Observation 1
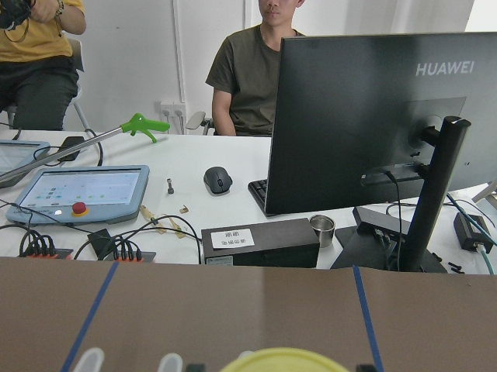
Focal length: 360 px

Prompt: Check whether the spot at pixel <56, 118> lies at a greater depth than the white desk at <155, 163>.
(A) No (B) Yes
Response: (B)

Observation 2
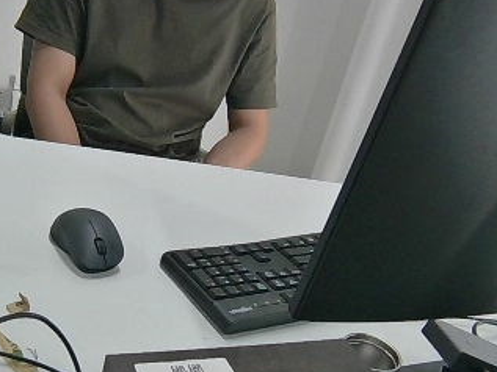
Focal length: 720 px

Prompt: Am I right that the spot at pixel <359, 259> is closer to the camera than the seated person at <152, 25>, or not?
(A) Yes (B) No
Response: (A)

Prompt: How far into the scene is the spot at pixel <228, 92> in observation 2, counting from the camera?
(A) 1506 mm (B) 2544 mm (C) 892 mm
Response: (A)

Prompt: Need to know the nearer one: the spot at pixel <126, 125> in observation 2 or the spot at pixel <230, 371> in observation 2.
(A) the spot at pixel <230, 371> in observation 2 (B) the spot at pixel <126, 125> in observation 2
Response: (A)

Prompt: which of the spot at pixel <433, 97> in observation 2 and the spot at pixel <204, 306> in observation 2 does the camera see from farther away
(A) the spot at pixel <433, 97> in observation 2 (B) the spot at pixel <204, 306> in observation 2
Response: (B)

